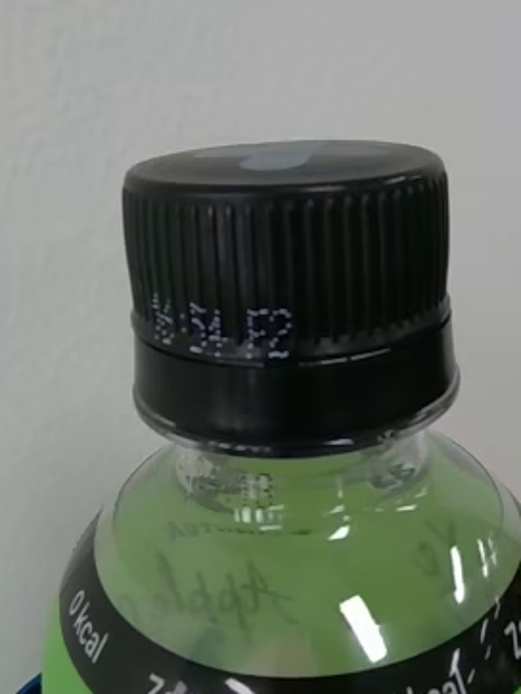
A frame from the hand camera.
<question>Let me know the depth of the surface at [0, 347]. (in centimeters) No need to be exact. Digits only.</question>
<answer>16</answer>
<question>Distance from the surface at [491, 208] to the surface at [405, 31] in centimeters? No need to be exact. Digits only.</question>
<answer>6</answer>
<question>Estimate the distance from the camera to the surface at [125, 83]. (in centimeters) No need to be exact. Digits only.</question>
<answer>16</answer>
